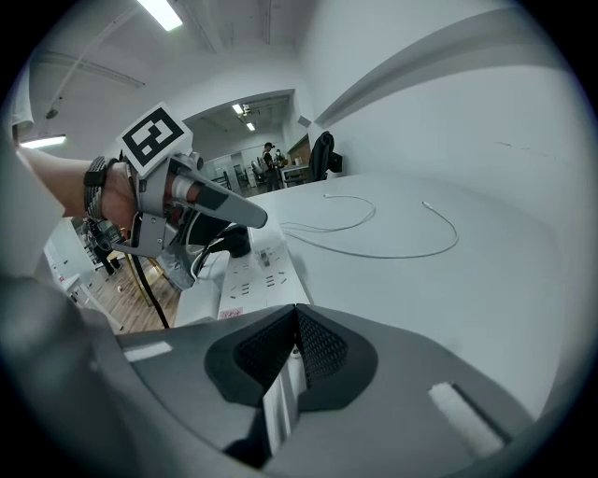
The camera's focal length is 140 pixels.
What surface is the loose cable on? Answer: A white tabletop
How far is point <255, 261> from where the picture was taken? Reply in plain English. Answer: Point <255, 261> sits about 18.8 cm away.
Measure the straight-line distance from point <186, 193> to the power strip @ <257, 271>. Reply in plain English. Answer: About 11.9 cm, straight-line.
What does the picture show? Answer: A fisheye view from a gripper over a white table with a cable and a power strip, while a hand holds another gripper device bearing a black-and-white marker.
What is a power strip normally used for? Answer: Plugging in several electrical devices
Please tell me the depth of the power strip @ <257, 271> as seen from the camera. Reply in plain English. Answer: About 17.1 cm from the camera.
